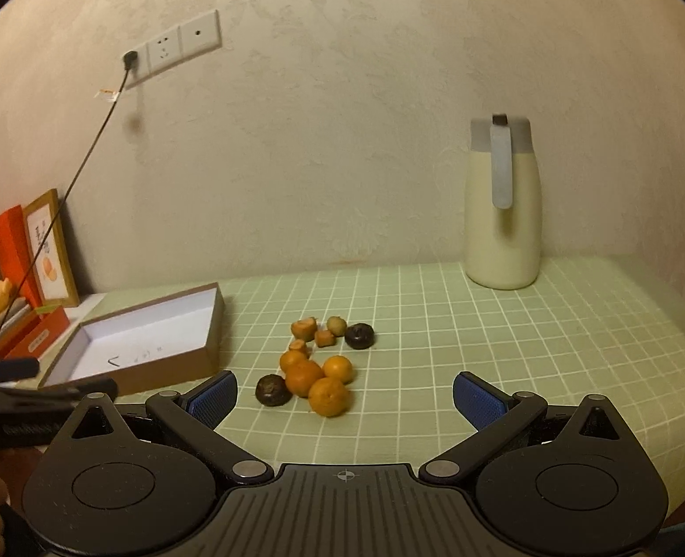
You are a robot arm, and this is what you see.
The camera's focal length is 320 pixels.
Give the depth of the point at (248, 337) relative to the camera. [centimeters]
47.8 centimeters
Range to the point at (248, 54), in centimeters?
49.8 centimeters
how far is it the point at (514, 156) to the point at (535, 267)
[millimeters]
188 millimeters
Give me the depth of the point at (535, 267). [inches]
18.7 inches
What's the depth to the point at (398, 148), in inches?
21.7 inches
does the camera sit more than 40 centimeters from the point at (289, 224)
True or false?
true
